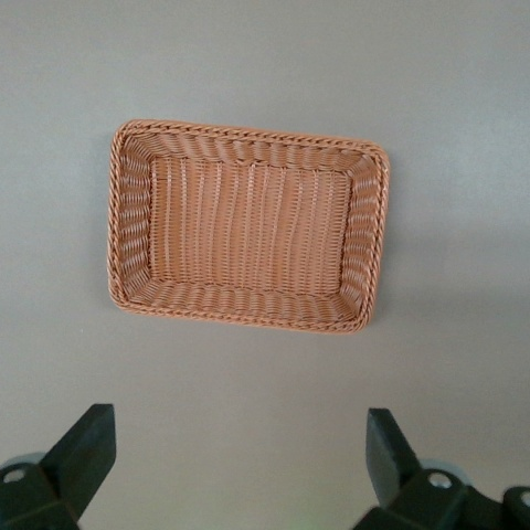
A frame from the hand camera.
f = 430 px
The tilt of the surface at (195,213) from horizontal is 1°.
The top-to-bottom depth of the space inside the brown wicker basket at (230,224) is 5.8 centimetres.
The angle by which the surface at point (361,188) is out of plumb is 21°.
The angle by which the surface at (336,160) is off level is 66°.
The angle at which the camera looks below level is 82°.
